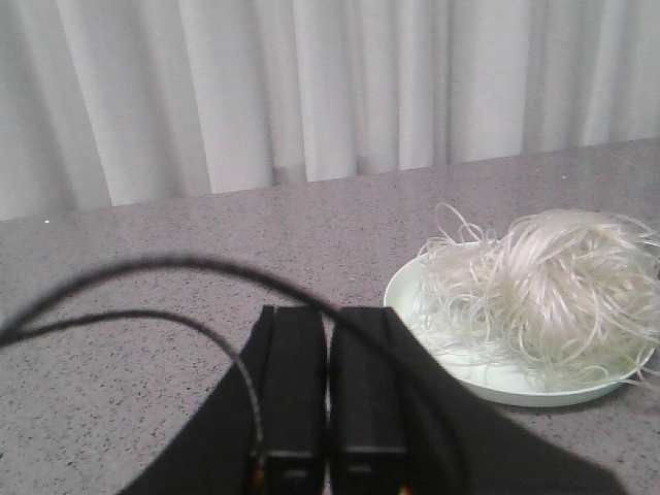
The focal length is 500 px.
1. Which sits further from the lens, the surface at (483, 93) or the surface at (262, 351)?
The farther one is the surface at (483, 93).
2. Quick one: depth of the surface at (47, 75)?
It's roughly 632 mm from the lens.
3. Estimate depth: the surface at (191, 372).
About 369 mm from the camera.
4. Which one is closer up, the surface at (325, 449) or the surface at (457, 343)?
Looks like the surface at (325, 449).
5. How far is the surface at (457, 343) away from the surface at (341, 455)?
That's roughly 309 mm.
